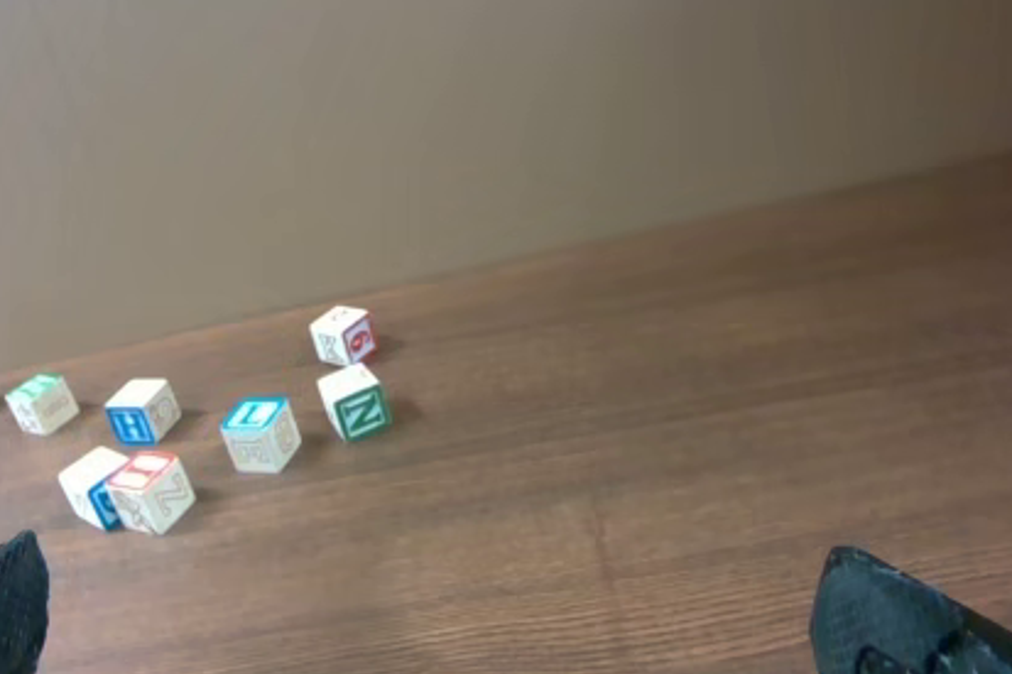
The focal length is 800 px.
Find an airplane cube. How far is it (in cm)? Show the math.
Location: (260, 437)
Edges: (249, 401), (274, 472)
Apparent span = √((274 − 249)² + (472 − 401)²) = 75 px
Actual span ≈ 4.3 cm
Depth = focal length × actual span ÷ apparent span = 800 × 4.3 ÷ 75 = 45.9 cm
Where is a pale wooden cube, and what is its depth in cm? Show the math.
Location: (153, 491)
Edges: (120, 520), (181, 466)
Apparent span = √((181 − 120)² + (520 − 466)²) = 81 px
Actual span ≈ 4.3 cm
Depth = focal length × actual span ÷ apparent span = 800 × 4.3 ÷ 81 = 42.5 cm
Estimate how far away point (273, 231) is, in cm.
62.8
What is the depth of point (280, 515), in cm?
40.9
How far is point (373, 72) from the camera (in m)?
0.580
